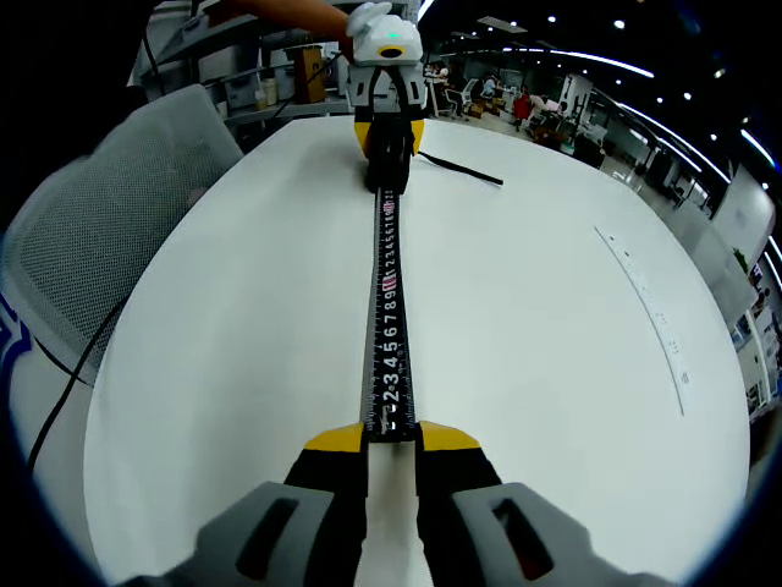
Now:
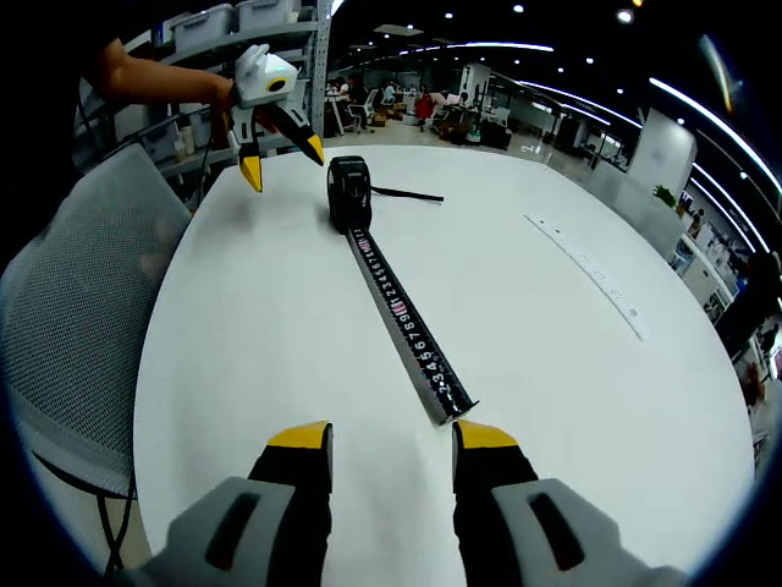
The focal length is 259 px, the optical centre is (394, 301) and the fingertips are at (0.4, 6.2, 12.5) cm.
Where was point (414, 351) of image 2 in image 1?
[379, 338]
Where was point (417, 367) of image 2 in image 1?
[375, 357]
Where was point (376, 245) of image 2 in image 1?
[399, 209]
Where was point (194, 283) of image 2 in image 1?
[214, 222]
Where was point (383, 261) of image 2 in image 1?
[398, 226]
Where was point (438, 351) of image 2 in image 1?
[406, 345]
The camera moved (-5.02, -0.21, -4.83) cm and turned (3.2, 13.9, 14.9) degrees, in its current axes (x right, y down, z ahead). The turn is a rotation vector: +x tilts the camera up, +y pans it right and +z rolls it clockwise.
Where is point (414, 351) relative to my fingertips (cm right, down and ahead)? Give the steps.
Match in image 1: (379, 338)
Lens distortion: small
With the camera's turn undone = (379, 338) rotated by (-3.2, -13.9, -14.9) degrees = (327, 366)
Shift in x = 327 − 414 = -87 px
Pixels from centre = 327 − 394 = -67 px
Depth = (focal length × move right − pixels from centre × move ahead) ÷ shift = (259 × (-5.02) − (-67) × (-4.83)) ÷ (-87) = (-1300.18 − 323.61) ÷ (-87) = -1623.79 ÷ (-87) = 18.7 cm
Right of the camera = (x − centre x) × depth ÷ focal length = (414 − 394) × 18.7 ÷ 259 = 1.4 cm
Down from the camera = (y − centre y) × depth ÷ focal length = (351 − 301) × 18.7 ÷ 259 = 3.6 cm
From the fingertips = (right, down, depth) − fingertips = (1.4, 3.6, 18.7) − (0.4, 6.2, 12.5) = (1.0, -2.6, 6.2) cm
Between the fingers? no
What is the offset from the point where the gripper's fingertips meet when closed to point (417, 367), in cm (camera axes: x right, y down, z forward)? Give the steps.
Match in image 1: (375, 357)
Lens distortion: small
With the camera's turn undone = (375, 357) rotated by (-3.2, -13.9, -14.9) degrees = (328, 387)
Shift in x = 328 − 417 = -89 px
Pixels from centre = 328 − 394 = -66 px
Depth = (focal length × move right − pixels from centre × move ahead) ÷ shift = (259 × (-5.02) − (-66) × (-4.83)) ÷ (-89) = (-1300.18 − 318.78) ÷ (-89) = -1618.96 ÷ (-89) = 18.2 cm
Right of the camera = (x − centre x) × depth ÷ focal length = (417 − 394) × 18.2 ÷ 259 = 1.6 cm
Down from the camera = (y − centre y) × depth ÷ focal length = (367 − 301) × 18.2 ÷ 259 = 4.6 cm
From the fingertips = (right, down, depth) − fingertips = (1.6, 4.6, 18.2) − (0.4, 6.2, 12.5) = (1.2, -1.6, 5.7) cm
Between the fingers? no
